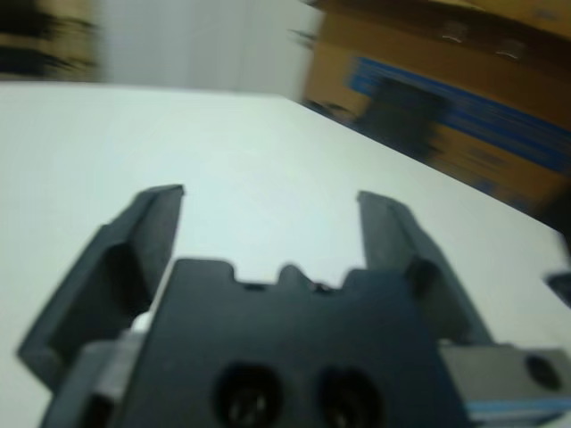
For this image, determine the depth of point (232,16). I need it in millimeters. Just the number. 2369
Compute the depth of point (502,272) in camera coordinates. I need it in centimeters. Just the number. 34
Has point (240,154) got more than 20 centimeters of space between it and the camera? Yes.
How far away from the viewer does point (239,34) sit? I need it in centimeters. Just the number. 249
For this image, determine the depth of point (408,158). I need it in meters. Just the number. 0.67
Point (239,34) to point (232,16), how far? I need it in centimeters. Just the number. 16
